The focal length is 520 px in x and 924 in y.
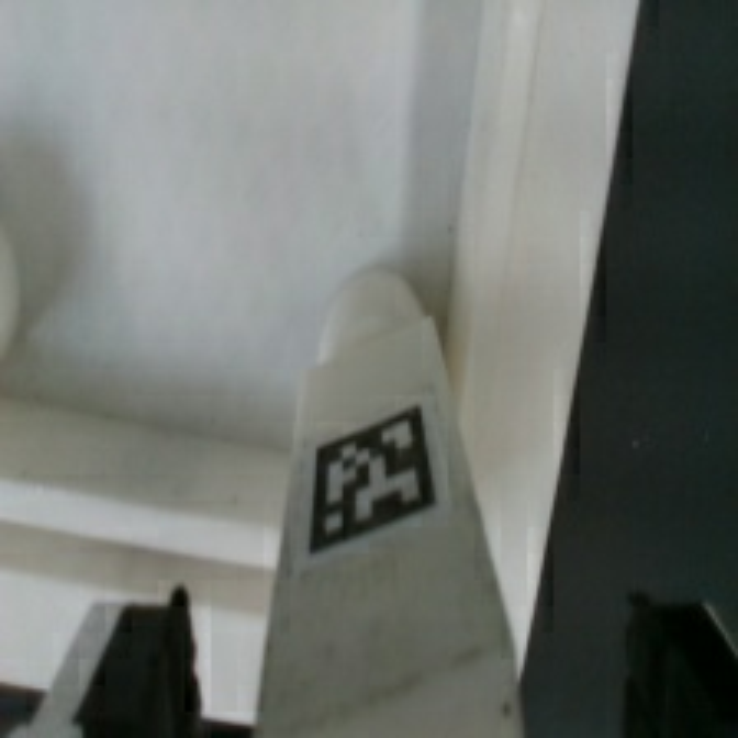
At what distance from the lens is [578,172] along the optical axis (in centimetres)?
11.8

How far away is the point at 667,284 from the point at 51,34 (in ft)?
0.57

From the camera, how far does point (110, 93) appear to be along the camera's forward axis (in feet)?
0.45

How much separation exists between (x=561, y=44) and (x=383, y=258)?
5.6 cm

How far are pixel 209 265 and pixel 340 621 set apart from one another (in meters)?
0.10

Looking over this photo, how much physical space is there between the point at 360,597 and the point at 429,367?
0.04 m

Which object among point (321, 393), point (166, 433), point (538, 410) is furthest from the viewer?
point (166, 433)

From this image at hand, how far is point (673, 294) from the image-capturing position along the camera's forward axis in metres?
0.15

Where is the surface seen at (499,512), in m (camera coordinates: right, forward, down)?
(0.032, 0.136, 0.022)

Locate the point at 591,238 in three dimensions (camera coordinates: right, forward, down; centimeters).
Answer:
(5.0, 12.1, -1.6)

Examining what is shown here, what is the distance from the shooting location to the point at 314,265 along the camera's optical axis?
147mm

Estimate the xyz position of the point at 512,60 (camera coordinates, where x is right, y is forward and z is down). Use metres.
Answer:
(0.030, 0.113, -0.037)

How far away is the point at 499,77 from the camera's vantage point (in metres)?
0.12

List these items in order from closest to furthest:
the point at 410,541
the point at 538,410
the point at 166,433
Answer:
the point at 410,541
the point at 538,410
the point at 166,433

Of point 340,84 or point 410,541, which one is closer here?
point 410,541

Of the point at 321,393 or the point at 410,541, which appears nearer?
the point at 410,541

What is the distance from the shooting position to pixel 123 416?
0.507 ft

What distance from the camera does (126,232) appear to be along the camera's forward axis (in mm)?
143

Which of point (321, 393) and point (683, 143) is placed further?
point (683, 143)

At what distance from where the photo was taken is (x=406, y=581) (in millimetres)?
68

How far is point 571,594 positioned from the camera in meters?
0.17

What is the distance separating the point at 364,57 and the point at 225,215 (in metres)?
0.04

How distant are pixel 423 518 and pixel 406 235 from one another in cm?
7.8
